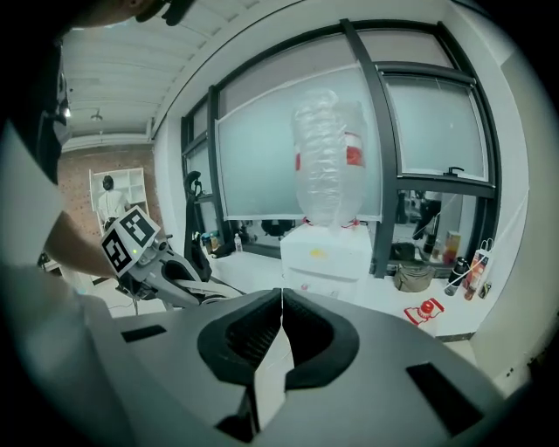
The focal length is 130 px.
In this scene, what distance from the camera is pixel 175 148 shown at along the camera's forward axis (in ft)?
5.397

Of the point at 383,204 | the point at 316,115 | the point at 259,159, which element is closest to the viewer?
the point at 316,115

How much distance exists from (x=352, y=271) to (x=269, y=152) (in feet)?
3.683

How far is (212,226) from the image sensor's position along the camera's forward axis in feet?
6.282

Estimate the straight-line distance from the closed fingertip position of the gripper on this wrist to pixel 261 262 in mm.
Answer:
1198

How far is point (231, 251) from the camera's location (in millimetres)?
1505

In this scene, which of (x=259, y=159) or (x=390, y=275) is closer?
(x=390, y=275)

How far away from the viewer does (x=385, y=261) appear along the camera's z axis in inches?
30.57

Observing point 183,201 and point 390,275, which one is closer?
point 390,275

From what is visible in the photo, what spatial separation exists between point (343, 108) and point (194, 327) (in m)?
0.506

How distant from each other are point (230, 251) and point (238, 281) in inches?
15.93

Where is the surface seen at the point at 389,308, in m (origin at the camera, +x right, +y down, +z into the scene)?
(0.623, 0.494, 0.566)

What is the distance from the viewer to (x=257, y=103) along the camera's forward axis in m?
1.012

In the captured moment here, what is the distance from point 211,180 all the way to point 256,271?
118.7cm

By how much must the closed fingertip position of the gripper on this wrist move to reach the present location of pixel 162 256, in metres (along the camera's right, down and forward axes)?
(-0.218, 0.006, 0.084)

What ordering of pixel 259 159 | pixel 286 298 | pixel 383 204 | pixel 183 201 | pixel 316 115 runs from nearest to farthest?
pixel 286 298, pixel 316 115, pixel 383 204, pixel 259 159, pixel 183 201

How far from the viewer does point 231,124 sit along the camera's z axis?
4.008 feet

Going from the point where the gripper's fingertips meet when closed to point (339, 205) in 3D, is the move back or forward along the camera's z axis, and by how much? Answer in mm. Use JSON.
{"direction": "forward", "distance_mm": 267}

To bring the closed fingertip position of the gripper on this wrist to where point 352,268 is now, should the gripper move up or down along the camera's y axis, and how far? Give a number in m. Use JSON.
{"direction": "down", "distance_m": 0.079}

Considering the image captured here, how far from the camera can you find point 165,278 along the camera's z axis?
17.2 cm

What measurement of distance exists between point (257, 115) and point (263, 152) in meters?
0.396

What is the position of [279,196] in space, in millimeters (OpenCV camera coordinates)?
(-30, -245, 1163)

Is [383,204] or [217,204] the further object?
[217,204]

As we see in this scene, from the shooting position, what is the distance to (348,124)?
31.1cm

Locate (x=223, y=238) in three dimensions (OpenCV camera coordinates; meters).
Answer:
(-0.762, 0.184, 1.580)

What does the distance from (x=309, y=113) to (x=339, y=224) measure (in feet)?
1.181

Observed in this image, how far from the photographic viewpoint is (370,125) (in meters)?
0.670
